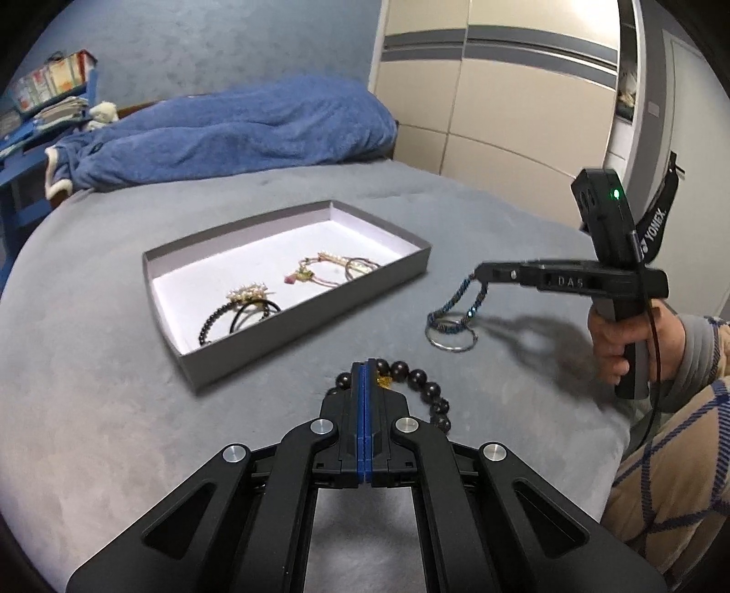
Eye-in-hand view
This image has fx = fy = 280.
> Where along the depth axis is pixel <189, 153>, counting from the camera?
Approximately 28 inches
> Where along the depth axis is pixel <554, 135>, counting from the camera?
Approximately 36 inches
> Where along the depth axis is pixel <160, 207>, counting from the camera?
Approximately 18 inches
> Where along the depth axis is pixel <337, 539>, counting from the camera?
Approximately 4 inches
